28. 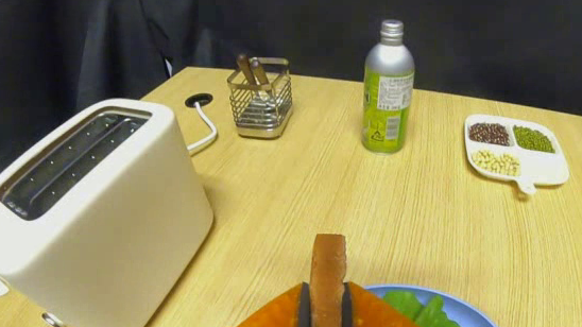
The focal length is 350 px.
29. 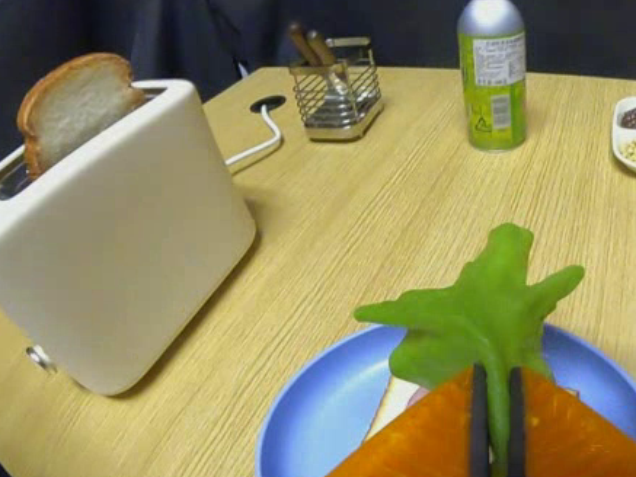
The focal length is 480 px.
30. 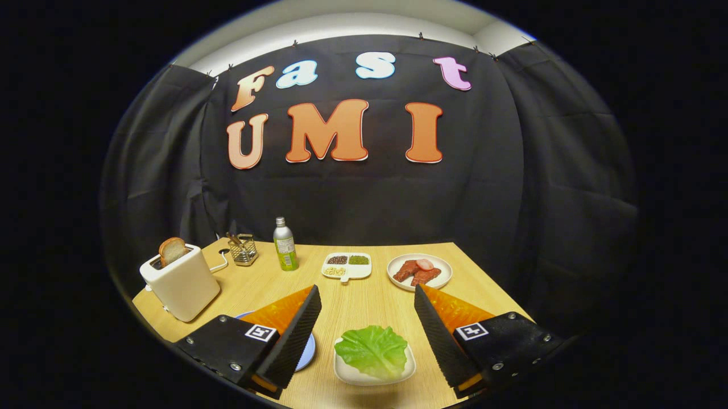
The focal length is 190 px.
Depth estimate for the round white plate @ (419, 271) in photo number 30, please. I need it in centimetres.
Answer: 50.9
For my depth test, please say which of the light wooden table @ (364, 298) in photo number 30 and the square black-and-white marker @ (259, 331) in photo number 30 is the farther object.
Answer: light wooden table
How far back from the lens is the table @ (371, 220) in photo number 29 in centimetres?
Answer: 40.8
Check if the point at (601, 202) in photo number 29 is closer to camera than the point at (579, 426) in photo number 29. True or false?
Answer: False.
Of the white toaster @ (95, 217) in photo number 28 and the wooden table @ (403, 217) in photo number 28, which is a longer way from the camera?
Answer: wooden table
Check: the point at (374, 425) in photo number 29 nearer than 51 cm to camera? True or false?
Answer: True.
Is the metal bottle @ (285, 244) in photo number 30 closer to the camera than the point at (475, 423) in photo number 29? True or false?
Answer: False.
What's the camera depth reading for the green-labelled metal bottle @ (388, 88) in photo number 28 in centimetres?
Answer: 40.0
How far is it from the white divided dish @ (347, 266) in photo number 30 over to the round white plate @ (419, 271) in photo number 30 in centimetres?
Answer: 22.3
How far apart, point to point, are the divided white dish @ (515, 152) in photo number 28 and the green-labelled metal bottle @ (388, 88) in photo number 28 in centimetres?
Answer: 21.9
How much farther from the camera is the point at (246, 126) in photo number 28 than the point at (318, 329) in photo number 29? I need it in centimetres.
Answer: 19.4
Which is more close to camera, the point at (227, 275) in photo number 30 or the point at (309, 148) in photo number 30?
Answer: point at (227, 275) in photo number 30
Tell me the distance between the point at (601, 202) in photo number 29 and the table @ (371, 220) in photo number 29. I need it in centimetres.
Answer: 19.6
